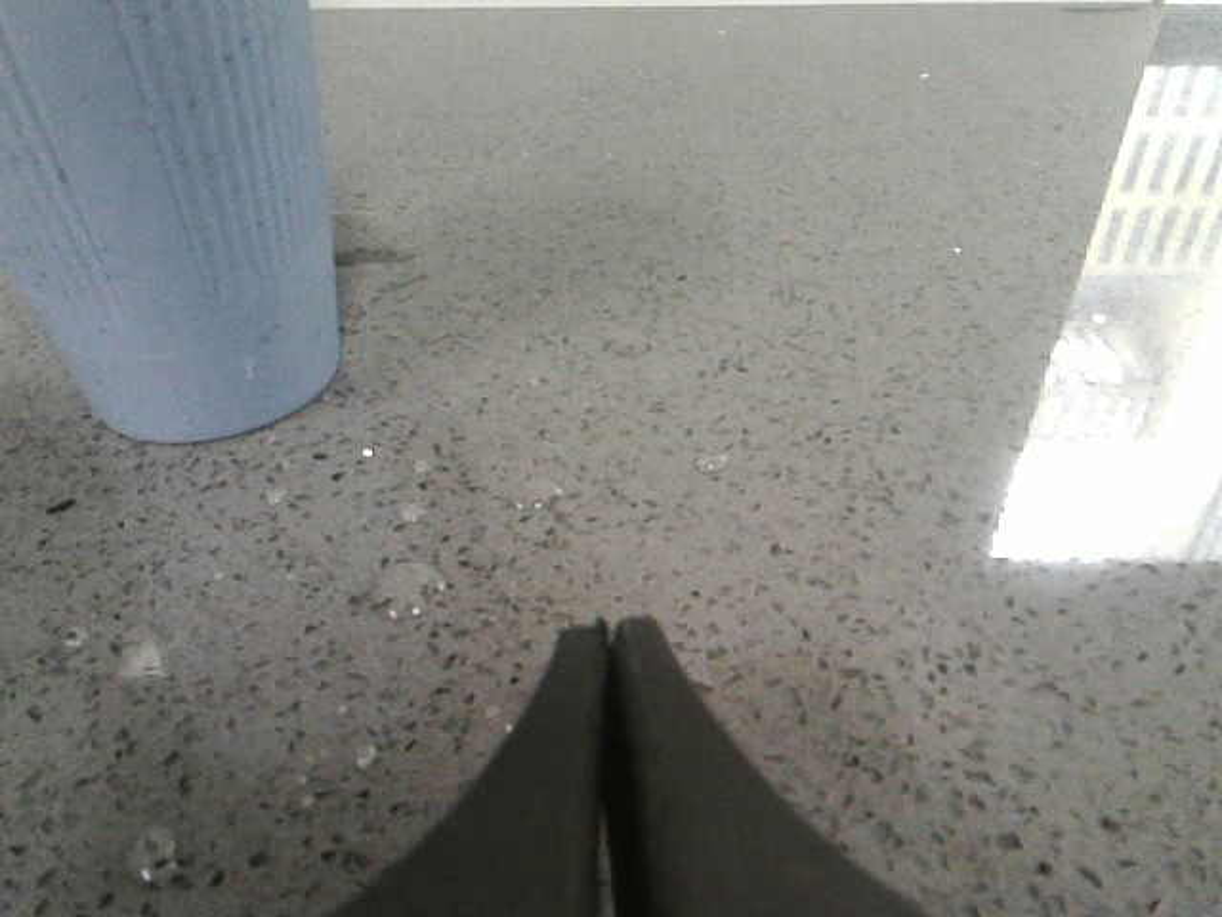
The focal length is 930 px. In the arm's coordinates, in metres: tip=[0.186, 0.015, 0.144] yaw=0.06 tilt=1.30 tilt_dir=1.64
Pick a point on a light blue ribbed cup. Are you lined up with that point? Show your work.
Light blue ribbed cup: pixel (163, 213)
Going straight down, the gripper lands at: (636, 824)
Offset right in the picture ≈ -0.077 m
Offset up in the picture ≈ 0.085 m
Picture right, in the arm's axes = (cos(yaw), sin(yaw)) = (cos(0.06), sin(0.06)) = (0.998, 0.060)
Picture up, in the arm's axes = (-sin(yaw), cos(yaw)) = (-0.060, 0.998)
Move = offset right × picture right + offset up × picture up = -0.077 × (0.998, 0.060) + 0.085 × (-0.060, 0.998) = (-0.082, 0.080) m
New position = tip + move = (0.186, 0.015) + (-0.082, 0.080) = (0.104, 0.095) m
Length of the move = √((-0.082)² + 0.080²) = 0.115 m
Lined up (within 0.02 m)? 0.115 ≥ 0.02, so no
